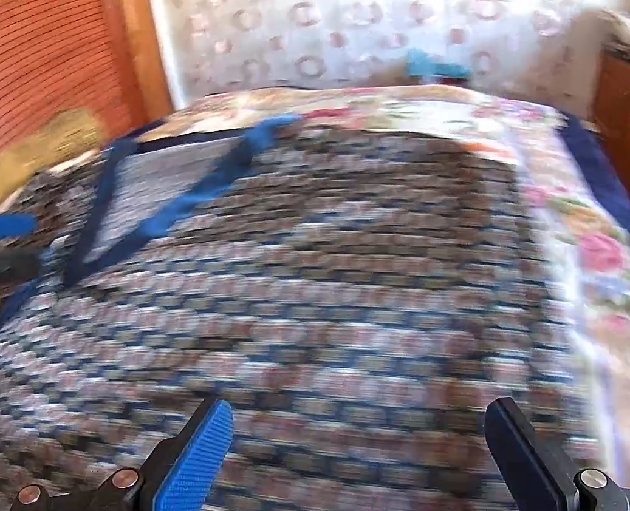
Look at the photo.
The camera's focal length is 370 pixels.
(1) Under 60 centimetres from the camera, the spot at pixel (x=205, y=173)? Write 1 for yes and 0 for no.
Solution: 1
(2) Along the viewing direction, how far away is the spot at pixel (x=449, y=110), in centimeters? Tell me briefly.
Solution: Approximately 104.8 centimetres.
(3) The spot at pixel (x=181, y=3) and the spot at pixel (x=161, y=225): distance, in centimeters? Tell me briefly.
Solution: Approximately 208.4 centimetres.
(4) In this picture, how far from the camera is the spot at pixel (x=79, y=413), in centimeters? Tell me briefly.
Solution: Maybe 16.4 centimetres.
(5) I need to know: is the spot at pixel (x=483, y=111) over 45 centimetres from the camera? Write 1 for yes and 0 for no.
Solution: 1
(6) Please report the distance between the lens and the spot at pixel (x=161, y=225). Give it in centimeters. Tell me briefly.
Solution: Roughly 28.4 centimetres from the viewpoint.
(7) Please report the distance between the lens and the spot at pixel (x=181, y=3). Give it in centimeters. Answer in a sentence.
Solution: It's roughly 167.4 centimetres from the lens.
(8) Has the spot at pixel (x=446, y=473) got more than 20 centimetres of space between it and the camera? Write 1 for yes and 0 for no.
Solution: 0
